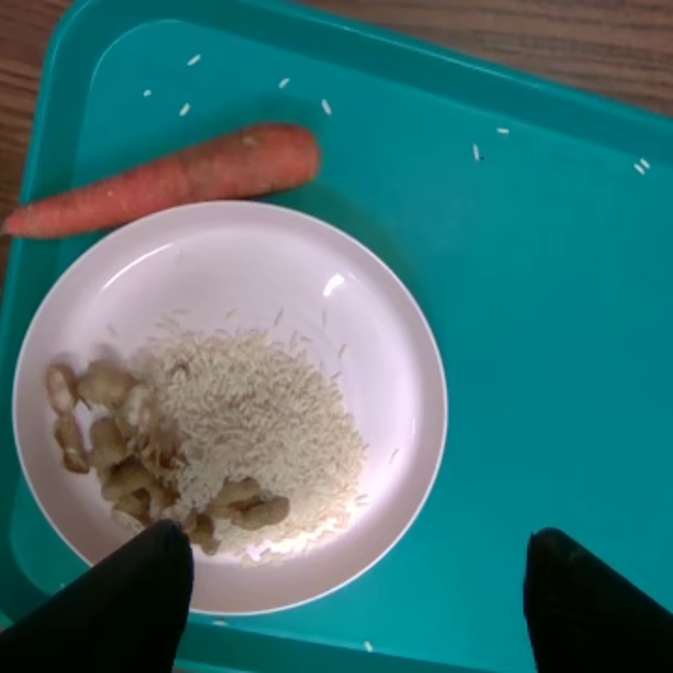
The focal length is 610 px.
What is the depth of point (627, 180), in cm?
28.4
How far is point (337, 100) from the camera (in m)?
0.264
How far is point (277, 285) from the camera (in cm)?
26.9
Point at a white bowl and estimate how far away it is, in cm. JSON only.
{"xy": [206, 260], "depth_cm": 26.3}
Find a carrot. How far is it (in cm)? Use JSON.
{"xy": [257, 161], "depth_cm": 23.9}
